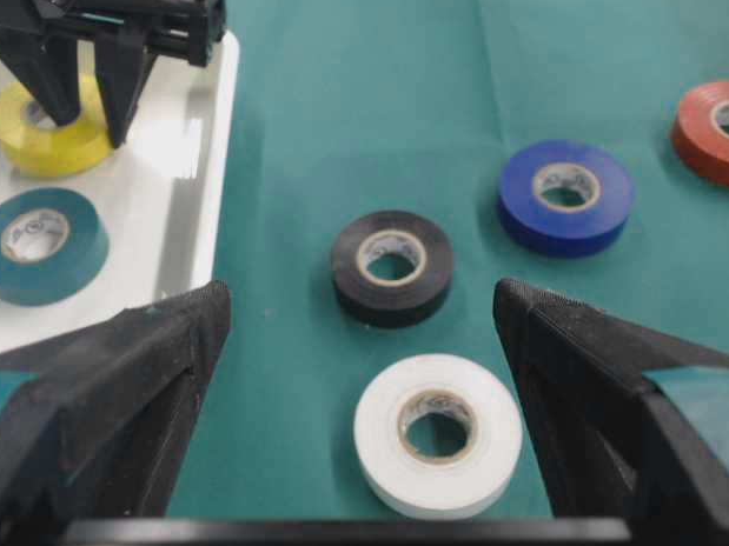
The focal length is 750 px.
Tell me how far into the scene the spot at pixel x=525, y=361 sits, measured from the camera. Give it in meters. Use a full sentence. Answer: From the viewpoint of this photo, the spot at pixel x=525, y=361 is 0.146 metres away.
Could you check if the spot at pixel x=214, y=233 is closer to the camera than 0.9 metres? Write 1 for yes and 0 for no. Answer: 1
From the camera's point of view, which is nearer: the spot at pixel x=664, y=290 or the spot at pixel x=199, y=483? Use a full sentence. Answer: When the spot at pixel x=664, y=290 and the spot at pixel x=199, y=483 are compared by distance to the camera, the closer is the spot at pixel x=199, y=483.
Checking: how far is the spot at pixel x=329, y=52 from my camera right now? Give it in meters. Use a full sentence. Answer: The camera's distance to the spot at pixel x=329, y=52 comes out to 0.541 metres.
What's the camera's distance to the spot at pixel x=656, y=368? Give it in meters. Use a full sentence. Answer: The range from the camera to the spot at pixel x=656, y=368 is 0.106 metres.
